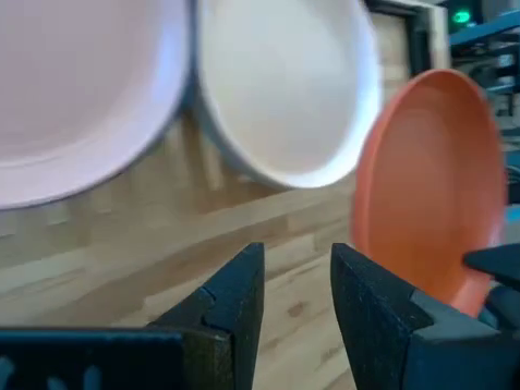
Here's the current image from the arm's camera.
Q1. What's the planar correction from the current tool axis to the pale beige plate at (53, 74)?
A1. Left: 129 mm, then up: 53 mm.

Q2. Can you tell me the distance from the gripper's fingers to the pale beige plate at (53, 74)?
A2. About 176 mm.

